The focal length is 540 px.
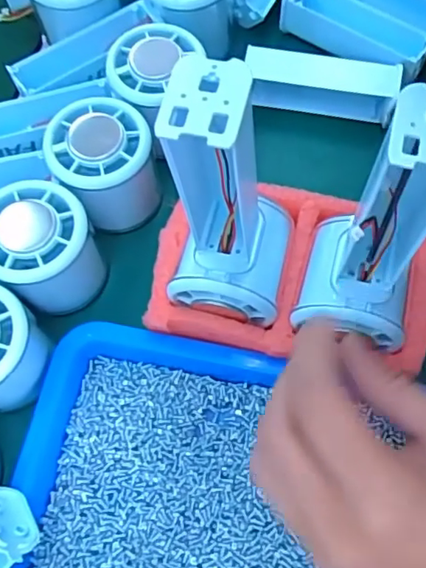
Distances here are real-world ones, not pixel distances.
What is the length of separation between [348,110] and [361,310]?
0.174 meters

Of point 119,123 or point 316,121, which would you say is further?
point 316,121

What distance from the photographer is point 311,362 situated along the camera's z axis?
0.177m

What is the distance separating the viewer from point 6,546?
0.737ft

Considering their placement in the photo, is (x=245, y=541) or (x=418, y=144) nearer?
(x=418, y=144)

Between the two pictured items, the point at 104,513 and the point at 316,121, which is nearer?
the point at 104,513

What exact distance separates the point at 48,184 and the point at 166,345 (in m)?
0.103

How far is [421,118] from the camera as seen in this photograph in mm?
167

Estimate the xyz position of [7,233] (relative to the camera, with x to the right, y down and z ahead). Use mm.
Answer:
(-102, -25, 277)

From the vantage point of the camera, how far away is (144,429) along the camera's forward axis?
0.936ft

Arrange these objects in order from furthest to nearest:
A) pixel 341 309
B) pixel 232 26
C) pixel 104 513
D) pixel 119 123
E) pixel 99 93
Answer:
pixel 232 26 > pixel 99 93 > pixel 119 123 > pixel 104 513 > pixel 341 309

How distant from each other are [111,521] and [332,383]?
0.162 meters

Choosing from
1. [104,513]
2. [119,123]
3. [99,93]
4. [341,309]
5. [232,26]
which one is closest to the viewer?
[341,309]

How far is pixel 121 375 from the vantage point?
295mm

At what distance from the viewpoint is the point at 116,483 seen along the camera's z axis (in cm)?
27.8

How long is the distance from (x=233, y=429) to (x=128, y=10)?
0.886ft

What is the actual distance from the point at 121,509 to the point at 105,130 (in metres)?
0.200

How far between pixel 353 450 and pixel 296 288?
0.125 m

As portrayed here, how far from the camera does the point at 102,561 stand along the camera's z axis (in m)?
0.263

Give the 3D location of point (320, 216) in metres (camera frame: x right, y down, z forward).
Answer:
(0.058, -0.037, 0.292)

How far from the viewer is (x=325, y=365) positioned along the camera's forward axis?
0.577 feet

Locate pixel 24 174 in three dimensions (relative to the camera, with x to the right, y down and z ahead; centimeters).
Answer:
(-11.0, -6.4, 32.9)

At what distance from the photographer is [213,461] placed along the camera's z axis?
0.278 meters
